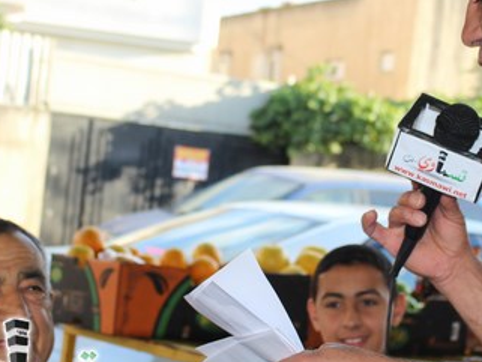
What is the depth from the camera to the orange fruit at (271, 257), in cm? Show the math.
Edge pixels: (264, 245), (282, 273)
Actual size parallel to the image plane ≈ 13.4 cm
Apparent size = √((282 − 264)² + (273 − 245)²) = 33 px
Focal length ≈ 1270 px
Distance from the camera = focal length × actual size ÷ apparent size = 1270 × 13.4 ÷ 33 = 515.7 cm
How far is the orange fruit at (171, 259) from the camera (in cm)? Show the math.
Edge pixels: (159, 258), (188, 262)
Actual size parallel to the image plane ≈ 11.7 cm
Apparent size = √((188 − 159)² + (262 − 258)²) = 29 px
Distance from the camera = focal length × actual size ÷ apparent size = 1270 × 11.7 ÷ 29 = 512.4 cm
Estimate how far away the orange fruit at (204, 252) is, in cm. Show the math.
Edge pixels: (192, 253), (221, 261)
Actual size parallel to the image plane ≈ 13.1 cm
Apparent size = √((221 − 192)² + (261 − 253)²) = 30 px
Distance from the camera = focal length × actual size ÷ apparent size = 1270 × 13.1 ÷ 30 = 554.6 cm
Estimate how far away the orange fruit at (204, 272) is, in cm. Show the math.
Edge pixels: (192, 281), (218, 261)
Actual size parallel to the image plane ≈ 11.9 cm
Apparent size = √((218 − 192)² + (281 − 261)²) = 33 px
Distance from the camera = focal length × actual size ÷ apparent size = 1270 × 11.9 ÷ 33 = 458.0 cm
